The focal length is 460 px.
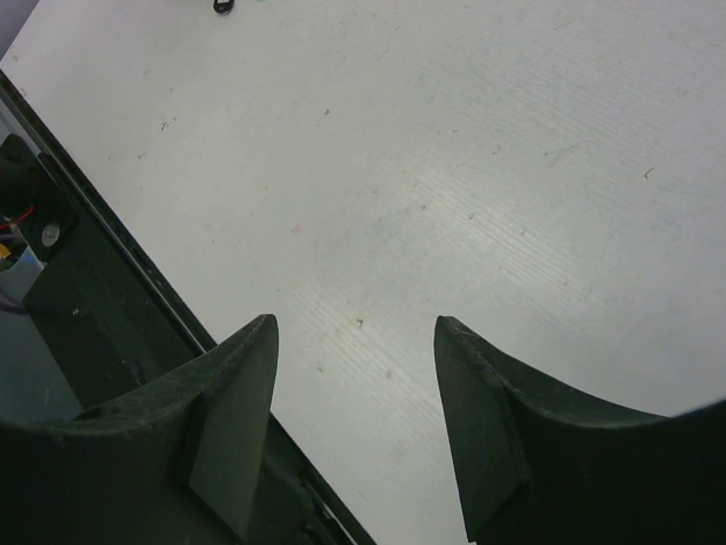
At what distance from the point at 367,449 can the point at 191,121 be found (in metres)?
0.367

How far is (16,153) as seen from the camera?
1.882ft

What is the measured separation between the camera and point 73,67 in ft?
1.893

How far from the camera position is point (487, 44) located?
0.357m

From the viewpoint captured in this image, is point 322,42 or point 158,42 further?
point 158,42

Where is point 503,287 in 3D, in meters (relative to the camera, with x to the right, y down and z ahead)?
(0.098, 0.011, 0.320)

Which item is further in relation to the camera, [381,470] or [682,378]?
[381,470]

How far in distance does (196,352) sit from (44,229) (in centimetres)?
27.1

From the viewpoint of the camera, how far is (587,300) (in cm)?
29.7

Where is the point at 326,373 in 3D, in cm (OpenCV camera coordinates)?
(-2.8, 8.0, 36.2)

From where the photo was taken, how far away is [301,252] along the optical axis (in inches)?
15.40

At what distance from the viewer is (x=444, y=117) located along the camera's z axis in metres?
0.361

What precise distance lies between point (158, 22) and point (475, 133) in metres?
0.413

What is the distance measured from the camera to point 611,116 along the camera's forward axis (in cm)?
31.1

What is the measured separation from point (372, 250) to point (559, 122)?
166 millimetres

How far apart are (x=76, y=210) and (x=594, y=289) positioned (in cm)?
53.4

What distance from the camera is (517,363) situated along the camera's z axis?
0.330 feet

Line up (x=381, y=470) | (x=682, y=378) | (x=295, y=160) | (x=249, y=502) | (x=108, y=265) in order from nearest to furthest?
(x=249, y=502) < (x=682, y=378) < (x=381, y=470) < (x=295, y=160) < (x=108, y=265)

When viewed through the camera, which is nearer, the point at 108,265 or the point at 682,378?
the point at 682,378

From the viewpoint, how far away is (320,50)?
42.3cm

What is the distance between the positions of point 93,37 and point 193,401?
66.5cm

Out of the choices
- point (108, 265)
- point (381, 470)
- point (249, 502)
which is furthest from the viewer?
point (108, 265)

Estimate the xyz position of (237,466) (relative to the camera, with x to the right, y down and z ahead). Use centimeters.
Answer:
(-2.8, 4.3, 10.1)
